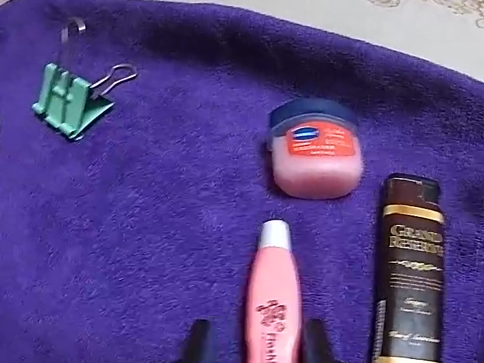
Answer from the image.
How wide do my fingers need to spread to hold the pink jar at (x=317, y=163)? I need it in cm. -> 3.2 centimetres.
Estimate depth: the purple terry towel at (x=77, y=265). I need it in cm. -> 14.4 centimetres.
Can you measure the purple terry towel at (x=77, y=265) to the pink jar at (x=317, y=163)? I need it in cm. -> 9.6 centimetres.
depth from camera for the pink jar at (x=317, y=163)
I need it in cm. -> 14.3 centimetres.
